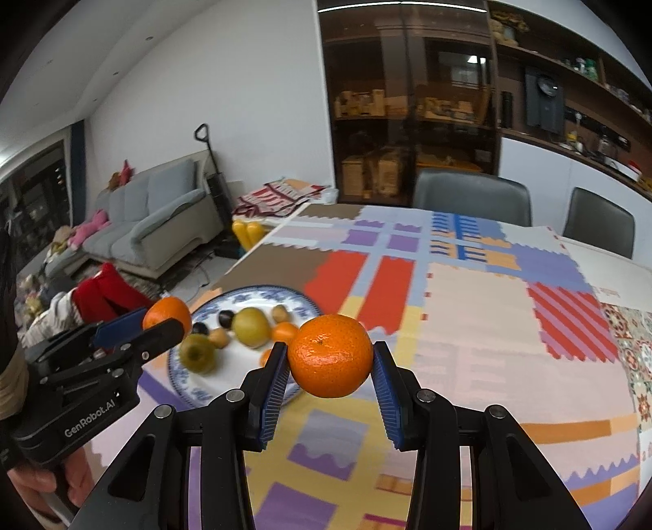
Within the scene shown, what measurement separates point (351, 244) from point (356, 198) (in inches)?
37.41

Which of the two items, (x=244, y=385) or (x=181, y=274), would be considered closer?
(x=244, y=385)

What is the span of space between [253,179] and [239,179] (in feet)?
0.479

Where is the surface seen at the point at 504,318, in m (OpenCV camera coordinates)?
(0.249, 0.053, 0.294)

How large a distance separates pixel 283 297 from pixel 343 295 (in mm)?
89

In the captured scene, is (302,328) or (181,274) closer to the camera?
(302,328)

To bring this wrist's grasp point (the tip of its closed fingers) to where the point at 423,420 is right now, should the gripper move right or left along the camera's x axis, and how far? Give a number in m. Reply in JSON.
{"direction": "right", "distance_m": 0.029}

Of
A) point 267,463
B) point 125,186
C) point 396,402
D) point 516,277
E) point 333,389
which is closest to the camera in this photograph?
point 396,402

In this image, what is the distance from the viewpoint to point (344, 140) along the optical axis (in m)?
1.193

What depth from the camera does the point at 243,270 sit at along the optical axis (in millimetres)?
448

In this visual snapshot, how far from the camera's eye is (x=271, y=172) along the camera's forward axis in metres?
1.704

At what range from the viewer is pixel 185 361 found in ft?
0.792

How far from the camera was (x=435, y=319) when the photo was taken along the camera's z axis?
1.024 feet

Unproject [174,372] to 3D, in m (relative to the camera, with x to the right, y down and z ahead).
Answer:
(-0.193, 0.113, 0.253)

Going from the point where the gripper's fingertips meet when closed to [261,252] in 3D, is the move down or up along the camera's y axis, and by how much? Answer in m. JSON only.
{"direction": "up", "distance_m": 0.095}

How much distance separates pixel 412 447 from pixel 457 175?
71.5 cm

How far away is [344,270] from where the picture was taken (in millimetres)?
420

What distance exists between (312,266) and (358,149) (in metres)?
1.084

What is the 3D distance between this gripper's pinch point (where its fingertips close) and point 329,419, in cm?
13.5

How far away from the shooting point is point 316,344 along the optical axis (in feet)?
0.337

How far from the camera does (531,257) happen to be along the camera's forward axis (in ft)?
1.336

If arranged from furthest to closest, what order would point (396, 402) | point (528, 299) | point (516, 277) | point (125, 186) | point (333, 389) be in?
point (125, 186) → point (516, 277) → point (528, 299) → point (333, 389) → point (396, 402)

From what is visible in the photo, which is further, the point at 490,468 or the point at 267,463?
the point at 267,463

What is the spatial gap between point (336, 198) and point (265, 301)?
1.046 metres

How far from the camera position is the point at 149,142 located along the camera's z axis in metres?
1.872

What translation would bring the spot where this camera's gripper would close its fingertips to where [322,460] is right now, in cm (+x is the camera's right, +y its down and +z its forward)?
(-0.8, 12.5, 5.7)

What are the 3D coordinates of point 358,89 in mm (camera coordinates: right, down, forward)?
(146, -988, 1012)
